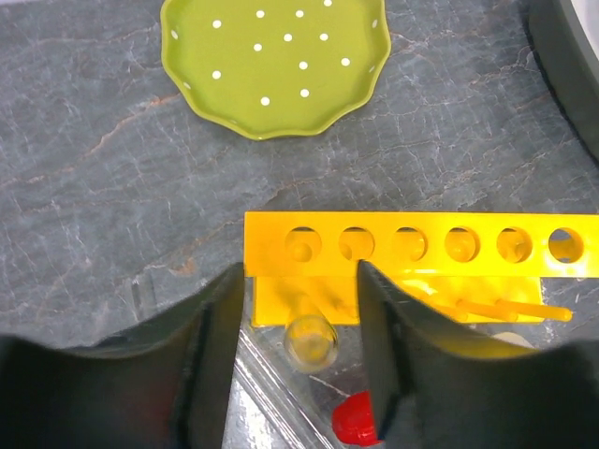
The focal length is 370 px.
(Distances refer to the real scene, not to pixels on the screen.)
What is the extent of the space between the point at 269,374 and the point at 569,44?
1.161 ft

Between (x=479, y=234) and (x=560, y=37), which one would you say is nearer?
(x=479, y=234)

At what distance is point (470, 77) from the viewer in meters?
0.334

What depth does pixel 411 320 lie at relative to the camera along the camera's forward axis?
8.7 centimetres

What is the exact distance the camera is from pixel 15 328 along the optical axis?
291 millimetres

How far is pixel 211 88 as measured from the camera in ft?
1.032

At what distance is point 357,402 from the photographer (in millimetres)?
255

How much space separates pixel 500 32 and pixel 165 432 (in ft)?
1.343

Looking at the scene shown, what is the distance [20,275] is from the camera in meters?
0.298

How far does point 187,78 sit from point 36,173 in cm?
15.3

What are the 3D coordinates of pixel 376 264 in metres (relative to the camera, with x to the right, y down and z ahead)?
(0.042, 0.023, 0.215)

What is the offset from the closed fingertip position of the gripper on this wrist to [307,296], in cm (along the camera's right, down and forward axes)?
(0.4, 3.6, 13.6)

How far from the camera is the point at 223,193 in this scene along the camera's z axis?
0.312 metres

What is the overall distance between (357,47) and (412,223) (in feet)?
0.622

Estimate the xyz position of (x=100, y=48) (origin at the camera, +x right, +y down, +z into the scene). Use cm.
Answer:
(-18.5, -16.1, 32.8)

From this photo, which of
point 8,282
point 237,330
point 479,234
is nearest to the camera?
point 237,330

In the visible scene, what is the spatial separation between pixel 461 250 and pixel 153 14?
0.334m

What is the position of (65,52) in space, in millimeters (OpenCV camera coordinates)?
(-216, -156, 327)

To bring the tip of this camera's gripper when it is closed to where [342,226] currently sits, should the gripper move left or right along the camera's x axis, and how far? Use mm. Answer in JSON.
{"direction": "right", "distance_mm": 24}

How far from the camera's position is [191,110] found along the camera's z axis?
12.66 inches

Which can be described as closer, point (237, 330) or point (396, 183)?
point (237, 330)

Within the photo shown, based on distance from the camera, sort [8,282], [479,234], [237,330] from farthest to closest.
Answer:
[8,282], [479,234], [237,330]

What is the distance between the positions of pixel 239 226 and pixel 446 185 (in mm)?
182

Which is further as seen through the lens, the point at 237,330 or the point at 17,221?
the point at 17,221

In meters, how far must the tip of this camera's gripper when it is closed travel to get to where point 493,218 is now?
0.138

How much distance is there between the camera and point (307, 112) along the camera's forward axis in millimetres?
314

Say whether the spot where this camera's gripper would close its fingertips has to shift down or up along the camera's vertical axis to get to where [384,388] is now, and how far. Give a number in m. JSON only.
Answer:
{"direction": "down", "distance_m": 0.024}
